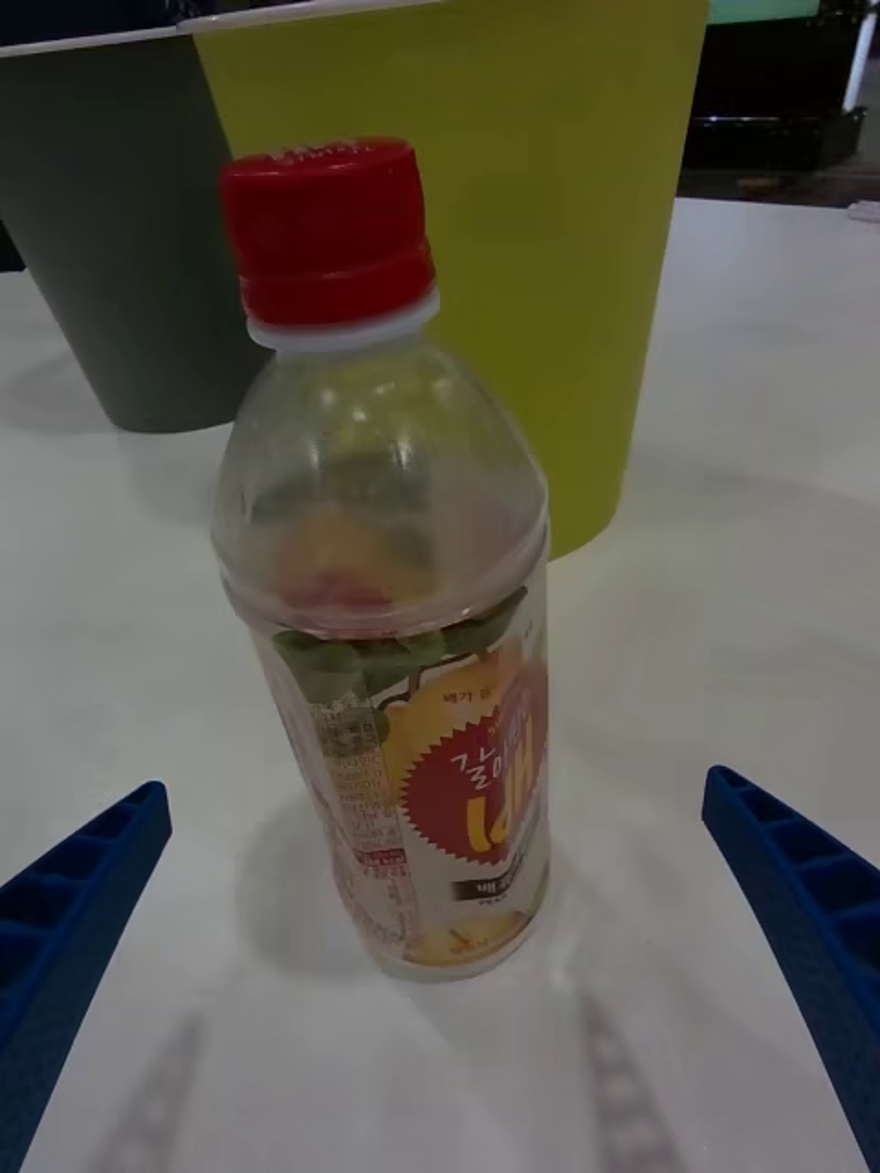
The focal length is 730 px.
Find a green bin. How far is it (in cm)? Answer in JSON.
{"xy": [534, 239], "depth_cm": 25.2}
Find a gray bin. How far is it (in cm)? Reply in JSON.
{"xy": [127, 239], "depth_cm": 42.7}
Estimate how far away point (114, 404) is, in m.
0.517
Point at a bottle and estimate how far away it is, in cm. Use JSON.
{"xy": [393, 644], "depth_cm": 12.5}
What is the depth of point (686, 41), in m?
0.239
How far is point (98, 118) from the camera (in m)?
0.382
